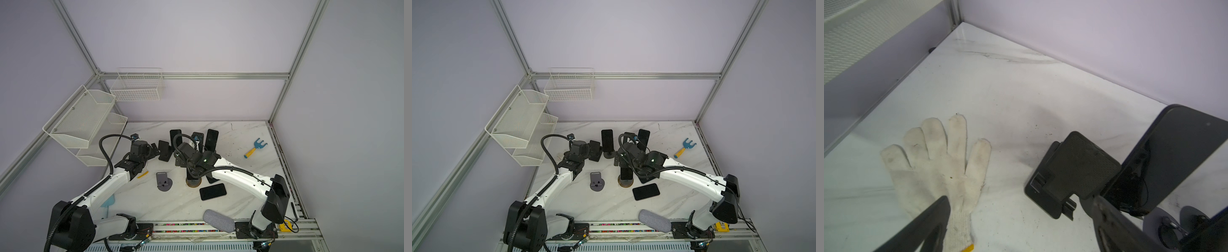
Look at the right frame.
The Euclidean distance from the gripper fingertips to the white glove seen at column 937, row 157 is 20.3 cm.
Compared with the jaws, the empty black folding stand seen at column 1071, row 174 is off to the right.
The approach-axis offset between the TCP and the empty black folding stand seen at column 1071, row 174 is 7.5 cm.
